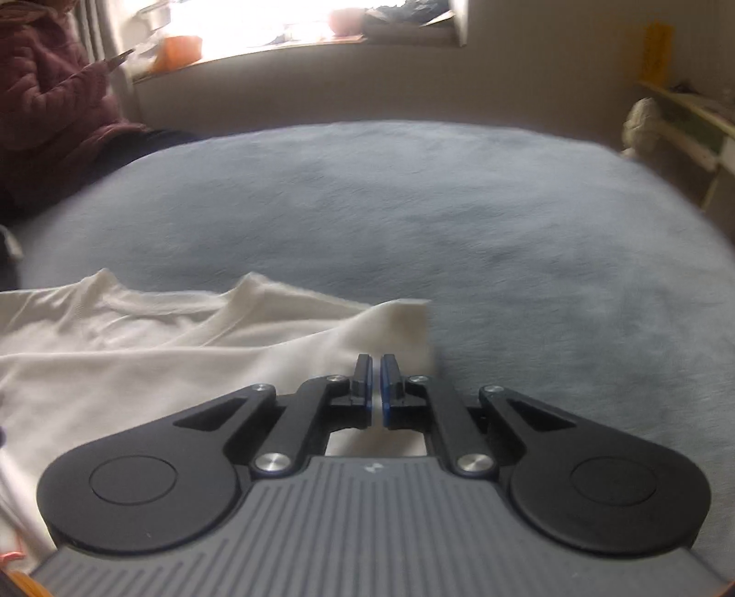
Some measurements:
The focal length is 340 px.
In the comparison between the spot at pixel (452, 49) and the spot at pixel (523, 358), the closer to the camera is the spot at pixel (523, 358).
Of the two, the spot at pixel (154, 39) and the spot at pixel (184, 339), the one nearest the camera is the spot at pixel (184, 339).
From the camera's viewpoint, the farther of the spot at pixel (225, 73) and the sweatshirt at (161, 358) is the spot at pixel (225, 73).
